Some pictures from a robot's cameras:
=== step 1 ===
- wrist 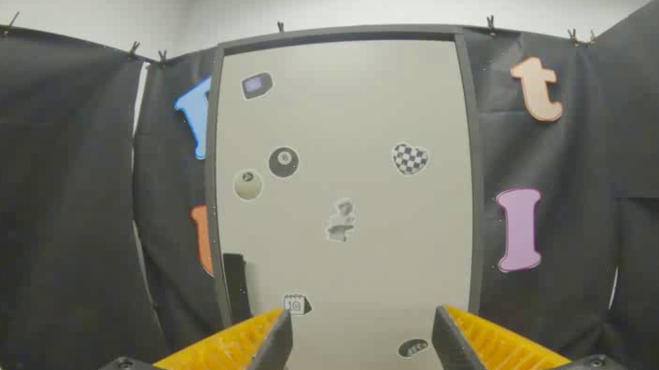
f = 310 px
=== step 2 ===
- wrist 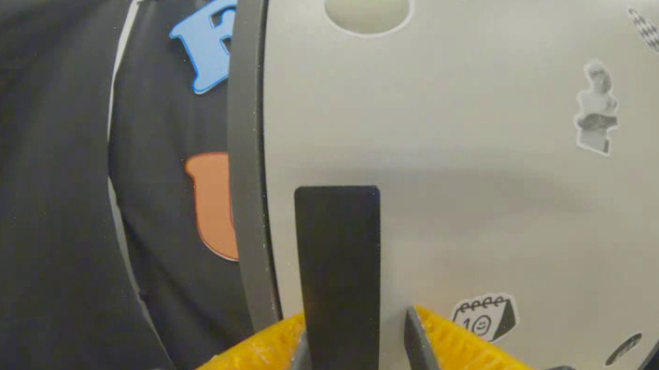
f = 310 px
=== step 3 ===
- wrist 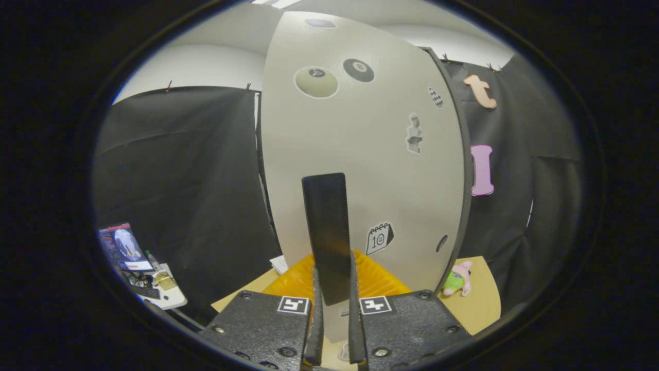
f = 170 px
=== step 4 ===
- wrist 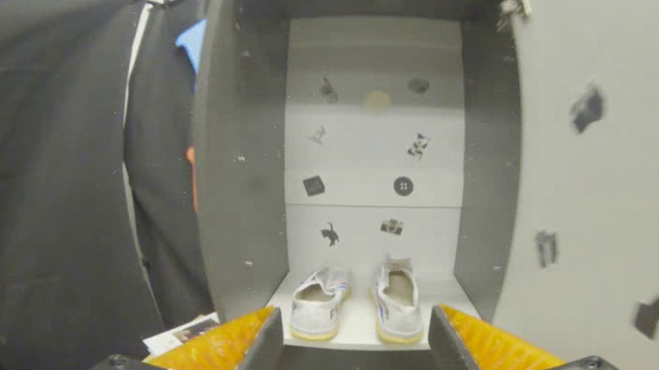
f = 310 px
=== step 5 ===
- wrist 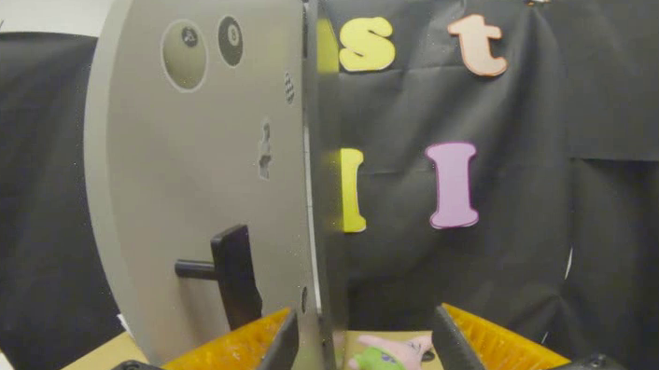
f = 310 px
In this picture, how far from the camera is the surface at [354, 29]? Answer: Its depth is about 103.4 cm.
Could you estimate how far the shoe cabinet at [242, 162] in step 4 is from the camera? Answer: Roughly 42.5 cm.
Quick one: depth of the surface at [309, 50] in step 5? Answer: The camera is 46.9 cm from the surface at [309, 50] in step 5.
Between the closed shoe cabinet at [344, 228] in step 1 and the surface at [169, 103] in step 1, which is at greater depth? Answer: The surface at [169, 103] in step 1 lies farther out.
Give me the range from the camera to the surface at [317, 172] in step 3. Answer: 12.0 cm or so.
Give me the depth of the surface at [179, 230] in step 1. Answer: Depth: 98.1 cm.
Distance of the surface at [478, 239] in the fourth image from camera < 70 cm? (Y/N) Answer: Y
